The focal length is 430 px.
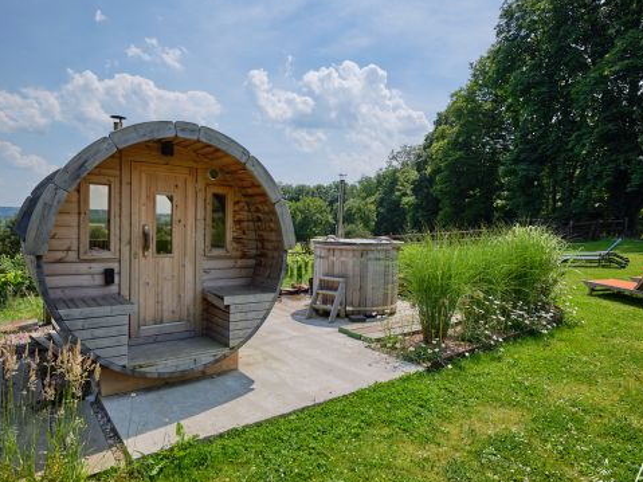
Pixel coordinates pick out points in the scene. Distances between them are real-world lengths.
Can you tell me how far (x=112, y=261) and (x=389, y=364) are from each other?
341cm

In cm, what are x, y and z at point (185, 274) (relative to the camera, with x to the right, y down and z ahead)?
(-164, 41, 517)

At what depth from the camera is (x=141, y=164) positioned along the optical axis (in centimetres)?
478

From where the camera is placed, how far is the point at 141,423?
356 centimetres

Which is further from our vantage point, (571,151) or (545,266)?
(571,151)

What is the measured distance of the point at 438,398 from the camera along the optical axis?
4.26m

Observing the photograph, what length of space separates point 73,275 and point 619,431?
533cm

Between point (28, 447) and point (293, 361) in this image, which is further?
point (293, 361)

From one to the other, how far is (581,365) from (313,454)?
3874 mm

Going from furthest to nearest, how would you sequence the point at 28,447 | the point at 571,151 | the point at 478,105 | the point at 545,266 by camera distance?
1. the point at 478,105
2. the point at 571,151
3. the point at 545,266
4. the point at 28,447

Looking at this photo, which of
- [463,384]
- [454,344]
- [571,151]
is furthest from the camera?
[571,151]

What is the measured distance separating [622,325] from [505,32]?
94.2 feet

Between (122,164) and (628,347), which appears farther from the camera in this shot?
(628,347)

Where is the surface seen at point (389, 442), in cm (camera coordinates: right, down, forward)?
(55, 163, 341)

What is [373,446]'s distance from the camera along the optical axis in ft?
11.0

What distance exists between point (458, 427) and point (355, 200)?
7199 centimetres

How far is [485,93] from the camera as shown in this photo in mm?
33858

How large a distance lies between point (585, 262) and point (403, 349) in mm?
11886

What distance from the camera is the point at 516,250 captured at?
6.87 metres

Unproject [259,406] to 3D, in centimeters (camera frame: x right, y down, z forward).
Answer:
(-58, 154, 395)

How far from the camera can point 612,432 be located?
364 cm

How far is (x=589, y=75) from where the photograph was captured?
23.6m

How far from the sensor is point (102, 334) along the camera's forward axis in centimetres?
385
